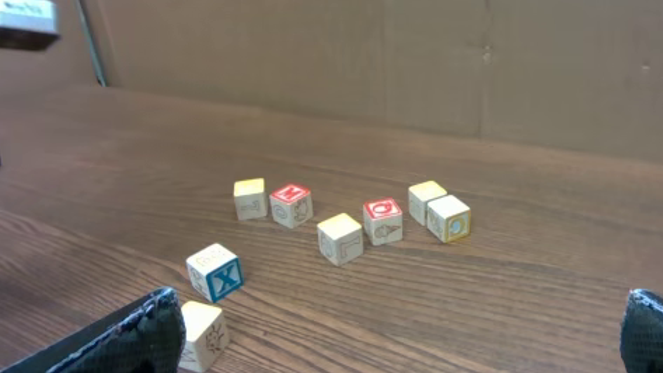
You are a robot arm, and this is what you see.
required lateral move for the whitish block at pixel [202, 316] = left
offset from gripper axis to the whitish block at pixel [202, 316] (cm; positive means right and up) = [-14, -16]
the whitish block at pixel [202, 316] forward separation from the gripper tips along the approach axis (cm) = 16
